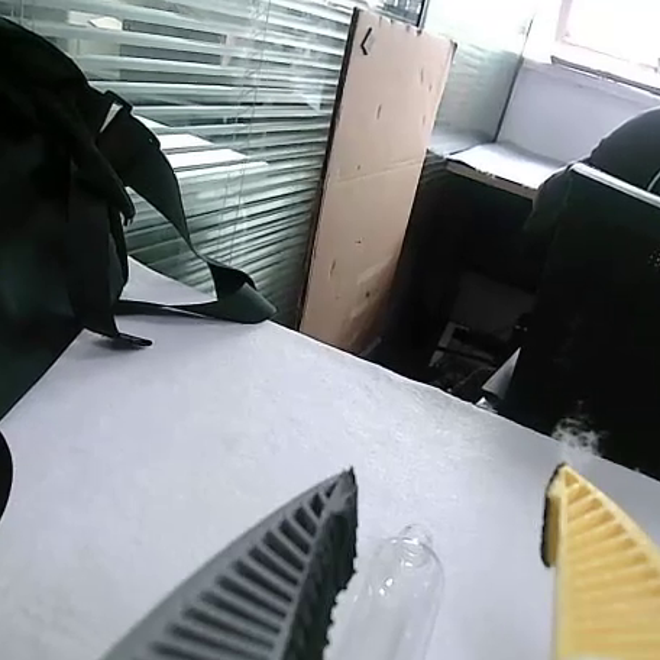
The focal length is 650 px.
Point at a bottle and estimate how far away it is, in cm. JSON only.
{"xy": [378, 659], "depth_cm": 29.9}
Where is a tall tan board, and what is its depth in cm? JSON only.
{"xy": [397, 65], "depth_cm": 107.7}
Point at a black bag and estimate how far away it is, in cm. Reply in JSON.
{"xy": [44, 151], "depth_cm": 43.5}
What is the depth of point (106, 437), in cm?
38.3
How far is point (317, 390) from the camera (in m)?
0.484
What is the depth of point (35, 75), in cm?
41.5
